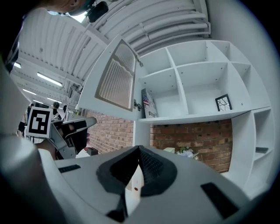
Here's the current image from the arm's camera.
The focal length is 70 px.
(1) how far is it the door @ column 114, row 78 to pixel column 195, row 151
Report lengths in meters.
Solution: 0.748
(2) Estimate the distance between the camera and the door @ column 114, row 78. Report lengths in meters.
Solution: 0.285
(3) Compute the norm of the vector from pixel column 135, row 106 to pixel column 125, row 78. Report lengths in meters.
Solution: 0.176
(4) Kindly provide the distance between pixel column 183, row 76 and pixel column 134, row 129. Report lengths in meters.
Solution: 0.498
